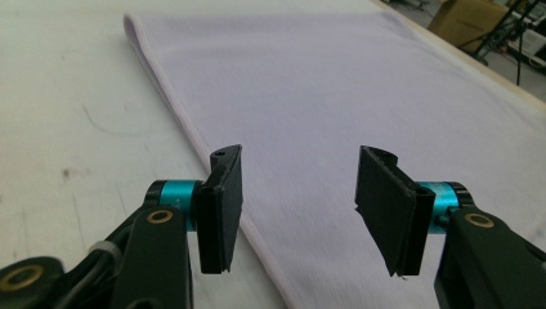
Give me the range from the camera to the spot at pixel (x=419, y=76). 332 millimeters
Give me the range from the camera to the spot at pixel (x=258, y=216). 157 millimeters
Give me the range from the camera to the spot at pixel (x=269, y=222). 157 millimeters
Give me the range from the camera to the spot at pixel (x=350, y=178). 194 millimeters
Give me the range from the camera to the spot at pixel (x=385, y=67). 328 millimeters
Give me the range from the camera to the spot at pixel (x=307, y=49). 309 millimeters
